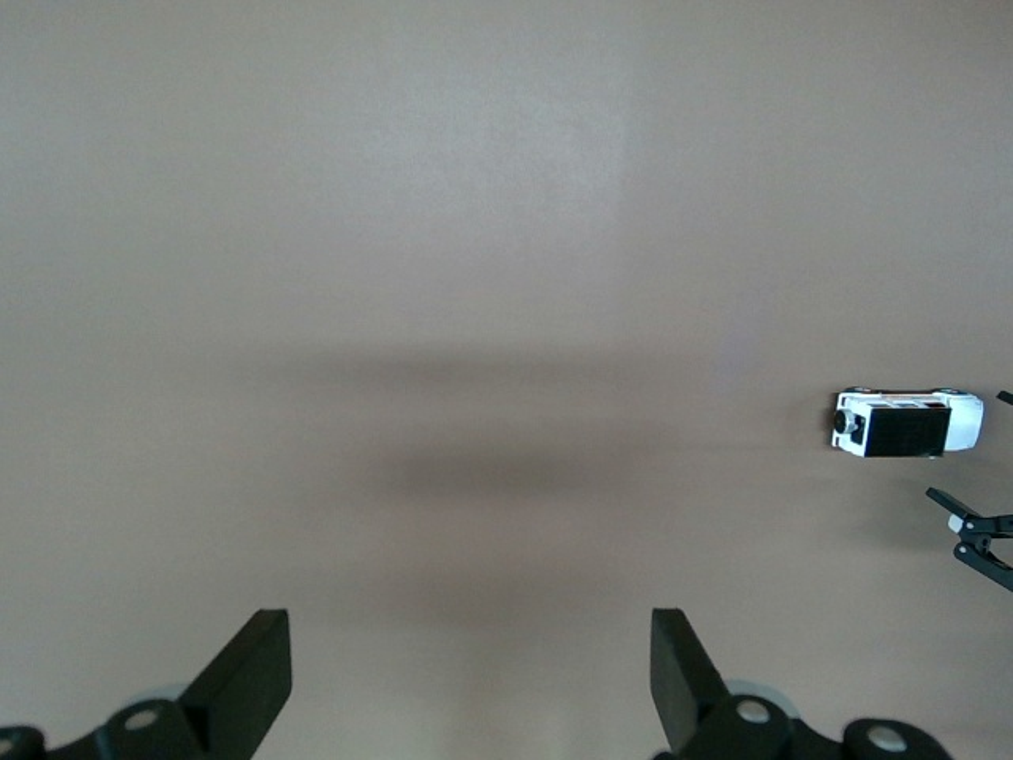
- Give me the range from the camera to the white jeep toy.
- Around 49.7 centimetres
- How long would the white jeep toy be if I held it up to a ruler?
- Around 13.0 centimetres
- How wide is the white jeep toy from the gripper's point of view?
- Around 5.4 centimetres
